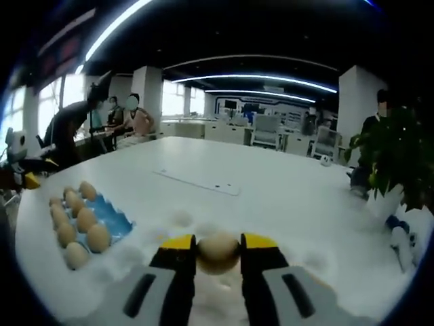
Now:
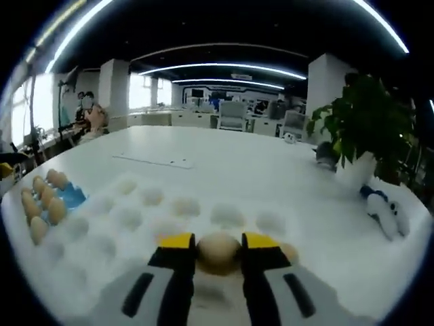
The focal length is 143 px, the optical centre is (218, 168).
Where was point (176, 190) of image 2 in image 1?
[226, 216]
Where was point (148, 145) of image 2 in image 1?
[188, 159]
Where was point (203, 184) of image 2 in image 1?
[250, 211]
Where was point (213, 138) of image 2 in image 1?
[253, 157]
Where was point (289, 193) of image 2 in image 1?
[326, 224]
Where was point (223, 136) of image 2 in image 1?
[262, 156]
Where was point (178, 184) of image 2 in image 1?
[227, 209]
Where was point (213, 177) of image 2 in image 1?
[259, 204]
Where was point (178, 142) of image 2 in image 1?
[218, 160]
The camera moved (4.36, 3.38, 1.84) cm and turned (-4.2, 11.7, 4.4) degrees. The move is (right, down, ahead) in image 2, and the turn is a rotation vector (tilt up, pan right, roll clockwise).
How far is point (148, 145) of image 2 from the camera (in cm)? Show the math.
In image 1: (188, 159)
Lens distortion: too large to triangulate
Depth ≈ 56.0 cm
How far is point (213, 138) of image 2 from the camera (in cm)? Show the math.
In image 1: (253, 157)
Lens distortion: small
Without the rotation = (253, 157) rotated by (4.2, -11.7, -4.4) degrees = (222, 145)
Parallax in x = 222 − 213 = 9 px, too small to triangulate
Depth ≈ 64.1 cm
